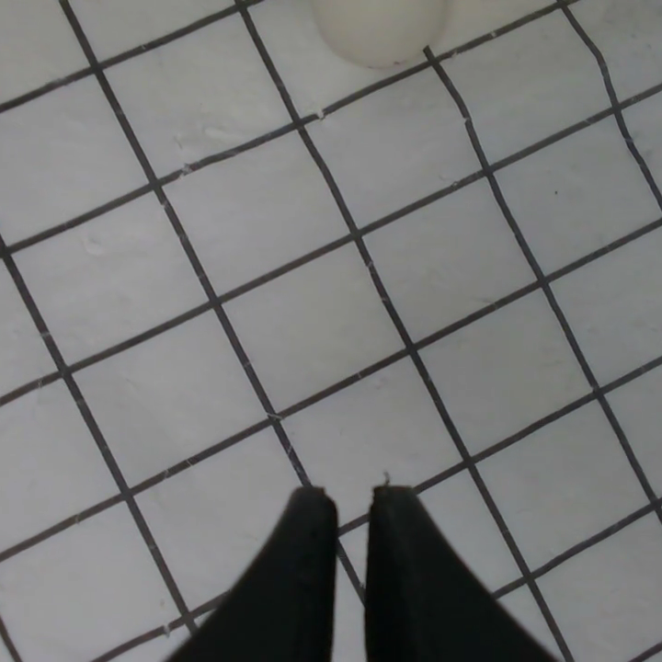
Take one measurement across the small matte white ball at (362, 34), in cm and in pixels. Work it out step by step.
True span ≈ 3.7 cm
Edges: (321, 34), (439, 34)
Apparent span = 439 - 321 = 118 px
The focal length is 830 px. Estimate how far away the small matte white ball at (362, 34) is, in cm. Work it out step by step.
Distance = focal length * true span / apparent span = 830 * 3.7 / 118 = 26.0 cm
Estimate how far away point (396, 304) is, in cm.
26.1
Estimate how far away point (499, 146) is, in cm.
27.0
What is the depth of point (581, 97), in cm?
27.5
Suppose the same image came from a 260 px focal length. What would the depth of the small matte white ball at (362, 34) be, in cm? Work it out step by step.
Distance = focal length * true span / apparent span = 260 * 3.7 / 118 = 8.2 cm
